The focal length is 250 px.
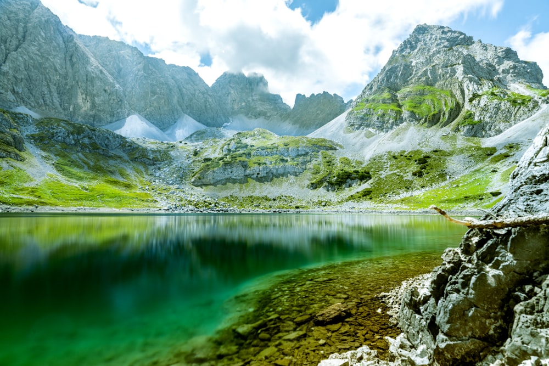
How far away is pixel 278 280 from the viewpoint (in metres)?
21.0

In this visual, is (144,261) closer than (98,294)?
No

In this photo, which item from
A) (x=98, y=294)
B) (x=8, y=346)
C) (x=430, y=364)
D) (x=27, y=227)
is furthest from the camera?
(x=27, y=227)

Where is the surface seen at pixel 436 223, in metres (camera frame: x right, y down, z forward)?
(44.10, 11.08, 68.75)

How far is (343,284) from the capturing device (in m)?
19.2

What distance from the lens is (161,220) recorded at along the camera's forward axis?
77188 mm

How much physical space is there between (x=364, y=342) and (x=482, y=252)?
6314 mm

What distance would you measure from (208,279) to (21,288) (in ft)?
41.3

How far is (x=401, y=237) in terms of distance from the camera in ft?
141

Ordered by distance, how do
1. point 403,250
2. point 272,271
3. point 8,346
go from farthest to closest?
point 403,250 > point 272,271 > point 8,346

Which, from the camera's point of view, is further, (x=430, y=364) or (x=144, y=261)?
(x=144, y=261)

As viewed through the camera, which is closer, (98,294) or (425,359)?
(425,359)

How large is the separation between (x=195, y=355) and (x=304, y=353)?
4545 millimetres

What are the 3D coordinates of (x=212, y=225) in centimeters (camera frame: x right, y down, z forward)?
(-1605, 1103, 6494)

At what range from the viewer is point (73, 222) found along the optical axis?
6250 cm

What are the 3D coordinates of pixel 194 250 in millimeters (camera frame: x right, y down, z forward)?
(-10431, 8758, 32688)

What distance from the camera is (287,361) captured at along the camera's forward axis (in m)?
9.88

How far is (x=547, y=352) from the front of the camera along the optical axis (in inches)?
217

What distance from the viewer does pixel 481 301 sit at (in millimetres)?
7293

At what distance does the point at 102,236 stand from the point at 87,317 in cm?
3300

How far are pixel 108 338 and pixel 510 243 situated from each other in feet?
52.6

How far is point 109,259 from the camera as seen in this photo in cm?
2619

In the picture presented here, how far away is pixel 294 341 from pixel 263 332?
1685 millimetres
